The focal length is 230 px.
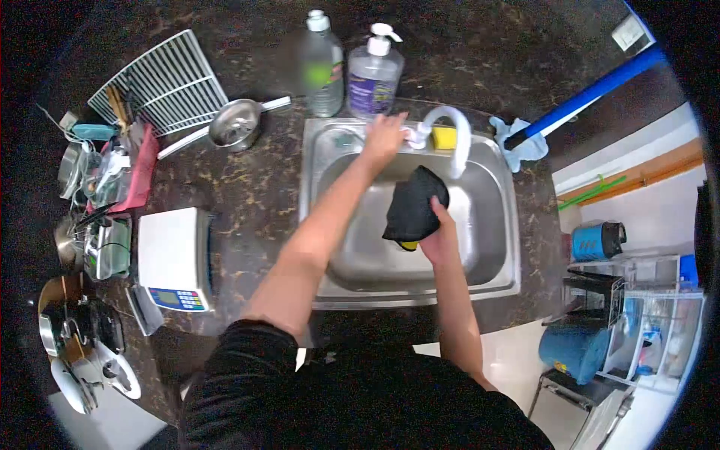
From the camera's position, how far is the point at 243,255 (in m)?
0.449

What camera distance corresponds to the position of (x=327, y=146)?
19.37 inches

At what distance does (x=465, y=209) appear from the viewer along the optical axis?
0.637 metres

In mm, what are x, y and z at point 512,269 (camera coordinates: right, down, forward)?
(384, 80, 492)

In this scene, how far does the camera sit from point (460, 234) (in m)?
0.658

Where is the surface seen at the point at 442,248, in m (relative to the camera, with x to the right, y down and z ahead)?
(0.133, 0.017, 0.365)

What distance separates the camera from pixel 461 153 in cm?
26.7

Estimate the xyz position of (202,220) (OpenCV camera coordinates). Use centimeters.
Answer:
(-34.2, -3.9, 40.7)

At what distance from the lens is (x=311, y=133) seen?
48.6 centimetres

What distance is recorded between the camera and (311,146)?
1.583 feet

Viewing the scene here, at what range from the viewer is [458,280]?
0.353m

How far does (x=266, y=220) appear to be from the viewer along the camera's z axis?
462 millimetres
